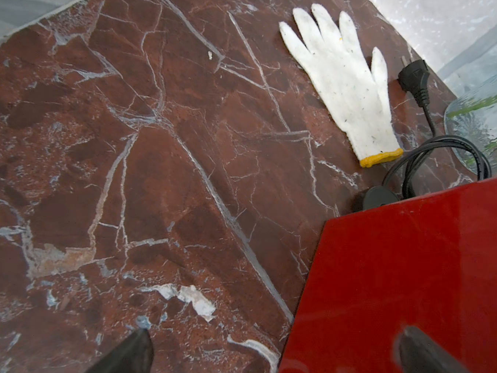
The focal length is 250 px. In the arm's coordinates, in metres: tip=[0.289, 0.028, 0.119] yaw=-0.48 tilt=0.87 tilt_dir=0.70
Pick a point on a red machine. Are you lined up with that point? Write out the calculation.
Red machine: at (496, 263)
Where the gripper would land, going straight down: (216, 314)
Gap right in the image ≈ 0.102 m
Gap up in the image ≈ 0.029 m
Image right, in the arm's axes = (cos(yaw), sin(yaw)) = (cos(-0.48), sin(-0.48)) = (0.887, -0.462)
Image up, in the arm's axes = (-sin(yaw), cos(yaw)) = (0.462, 0.887)
Move = gap right × image right + gap up × image up = 0.102 × (0.887, -0.462) + 0.029 × (0.462, 0.887) = (0.104, -0.021) m
Target = tip + move = (0.289, 0.028) + (0.104, -0.021) = (0.393, 0.007) m
Length of the move = √(0.104² + (-0.021)²) = 0.106 m
Lined up (within 0.02 m)? 0.106 ≥ 0.02, so no
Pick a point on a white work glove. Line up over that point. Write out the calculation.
White work glove: at (351, 87)
Where the gripper would land, going straight down: (216, 314)
Gap right in the image ≈ 0.146 m
Gap up in the image ≈ 0.239 m
Image right, in the arm's axes = (cos(yaw), sin(yaw)) = (cos(-0.48), sin(-0.48)) = (0.887, -0.462)
Image up, in the arm's axes = (-sin(yaw), cos(yaw)) = (0.462, 0.887)
Move = gap right × image right + gap up × image up = 0.146 × (0.887, -0.462) + 0.239 × (0.462, 0.887) = (0.240, 0.145) m
Target = tip + move = (0.289, 0.028) + (0.240, 0.145) = (0.529, 0.173) m
Length of the move = √(0.240² + 0.145²) = 0.280 m
Lined up before moving (within 0.02 m)? 0.280 ≥ 0.02, so no
